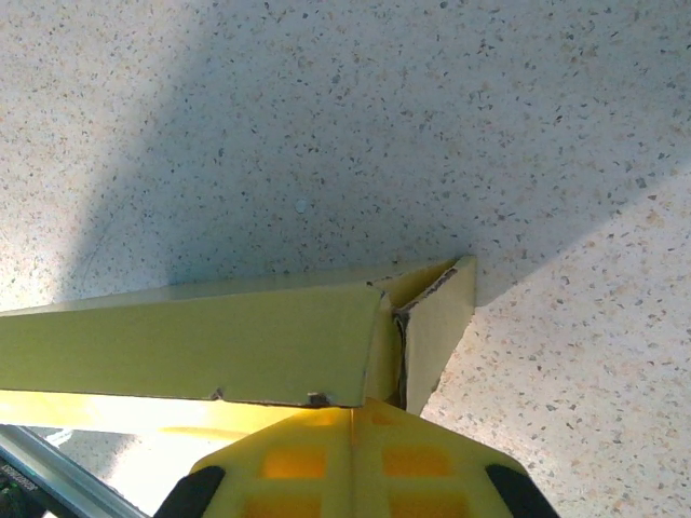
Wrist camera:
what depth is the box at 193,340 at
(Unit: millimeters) About 111 mm.
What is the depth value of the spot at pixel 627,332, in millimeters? The camera is 192 mm from the spot at pixel 627,332.
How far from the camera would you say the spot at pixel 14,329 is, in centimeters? I'd say 15 cm.
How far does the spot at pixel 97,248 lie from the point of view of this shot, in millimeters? Maybe 316 mm.
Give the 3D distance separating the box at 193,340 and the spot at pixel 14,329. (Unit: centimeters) I get 9 cm.
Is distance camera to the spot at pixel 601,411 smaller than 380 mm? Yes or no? yes
